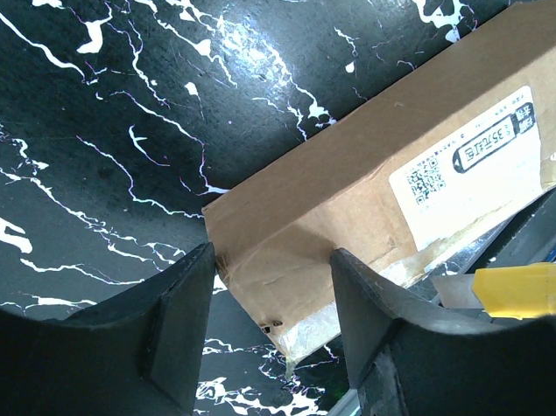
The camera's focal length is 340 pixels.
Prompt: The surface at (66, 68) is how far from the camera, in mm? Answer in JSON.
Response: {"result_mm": 158}

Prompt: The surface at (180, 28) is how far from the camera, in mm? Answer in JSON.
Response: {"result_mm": 165}

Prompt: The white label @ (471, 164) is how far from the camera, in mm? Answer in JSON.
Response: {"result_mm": 154}

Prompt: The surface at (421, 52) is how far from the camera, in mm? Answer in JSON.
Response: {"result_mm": 206}

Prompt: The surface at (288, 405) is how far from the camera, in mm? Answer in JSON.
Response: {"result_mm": 292}

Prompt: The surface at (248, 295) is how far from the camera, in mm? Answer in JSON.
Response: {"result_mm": 145}

